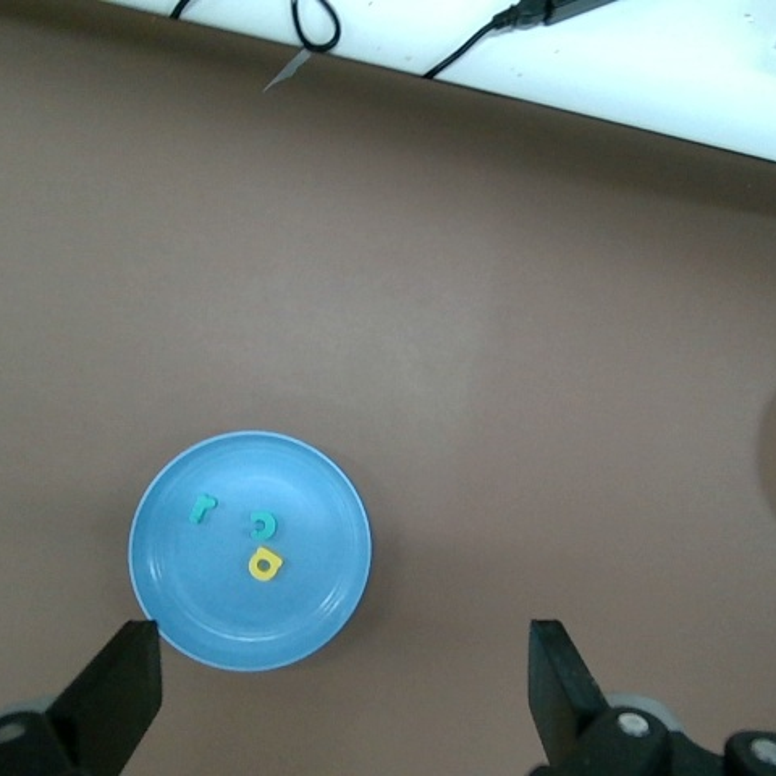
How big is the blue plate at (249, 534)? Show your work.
True size ≈ 20.0 cm
Opposite edges: (130, 551), (371, 551)
Size in pixels = 371 - 130 = 241 px
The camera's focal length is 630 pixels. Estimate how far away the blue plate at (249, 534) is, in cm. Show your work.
Distance = focal length · true size / size in pixels = 630 · 20.0 / 241 = 52.3 cm
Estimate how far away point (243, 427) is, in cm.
54.5
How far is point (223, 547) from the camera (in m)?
0.54
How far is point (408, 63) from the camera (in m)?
0.57
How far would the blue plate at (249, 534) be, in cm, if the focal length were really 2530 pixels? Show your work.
Distance = focal length · true size / size in pixels = 2530 · 20.0 / 241 = 210.0 cm
